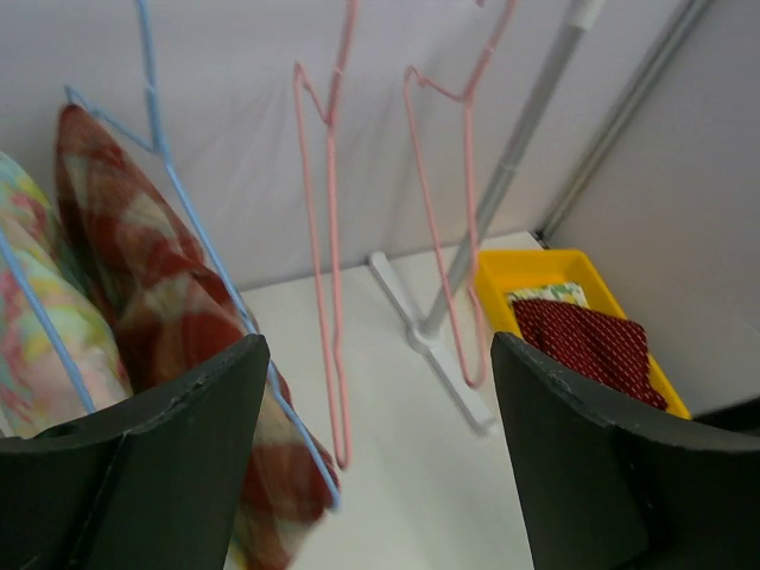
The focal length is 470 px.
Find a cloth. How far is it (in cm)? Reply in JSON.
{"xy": [602, 347], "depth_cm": 77.9}
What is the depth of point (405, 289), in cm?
82.0
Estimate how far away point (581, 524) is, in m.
0.085
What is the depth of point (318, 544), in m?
0.534
